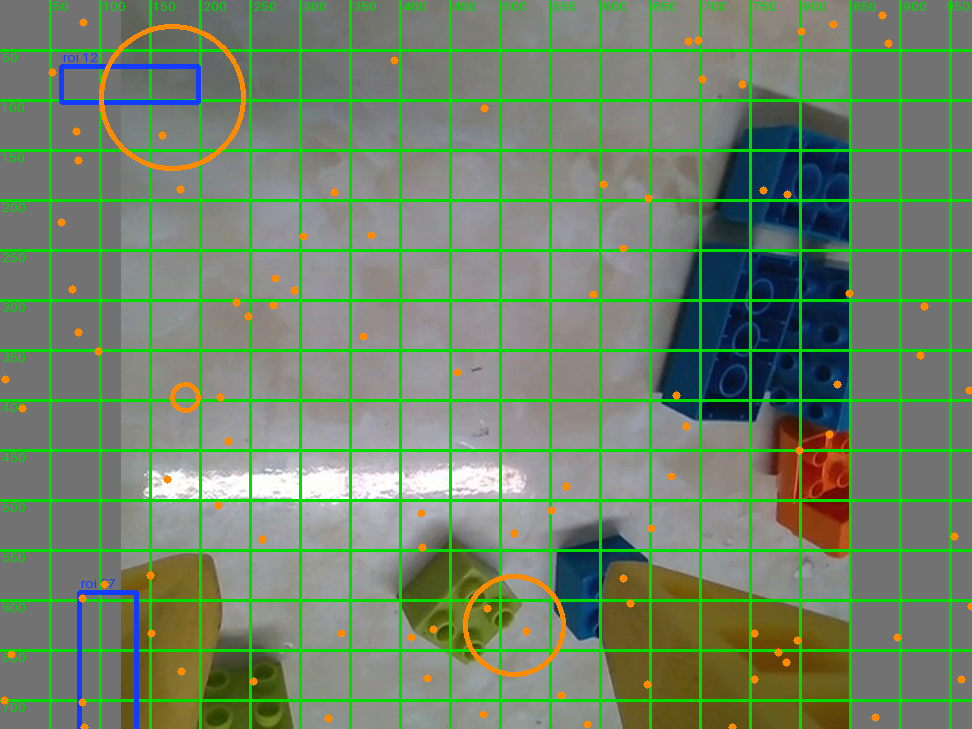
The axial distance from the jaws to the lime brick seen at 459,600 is 87 mm.
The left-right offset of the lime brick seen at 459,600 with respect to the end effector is 17 mm right.
